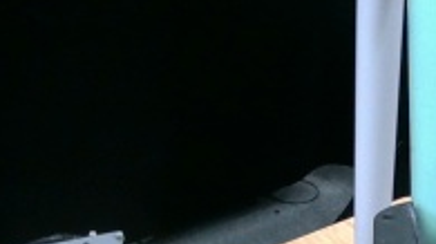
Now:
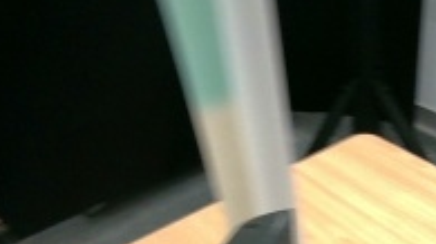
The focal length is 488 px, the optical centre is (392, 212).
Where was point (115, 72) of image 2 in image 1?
[187, 117]
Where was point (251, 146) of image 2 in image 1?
[368, 216]
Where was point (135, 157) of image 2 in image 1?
[192, 194]
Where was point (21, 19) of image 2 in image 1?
[118, 67]
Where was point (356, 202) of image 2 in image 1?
out of view
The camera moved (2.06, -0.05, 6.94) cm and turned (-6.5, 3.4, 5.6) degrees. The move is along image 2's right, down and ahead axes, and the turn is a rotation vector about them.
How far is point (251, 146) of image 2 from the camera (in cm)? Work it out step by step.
Match in image 1: (368, 216)
Lens distortion: small
Corrected for the turn = (368, 216) rotated by (6.5, -3.4, -5.6) degrees = (336, 164)
Shift in x = 336 - 251 = 85 px
Pixels from centre = 336 - 392 = -56 px
Depth = (focal length * move right - pixels from centre * move ahead) / shift = (488 * 2.06 - (-56) * 6.94) / 85 = (1005.28 - (-388.64)) / 85 = 1393.92 / 85 = 16.4 cm
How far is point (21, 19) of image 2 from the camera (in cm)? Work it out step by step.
Match in image 1: (118, 67)
Lens distortion: too large to triangulate
Depth by eye ~ 113.5 cm
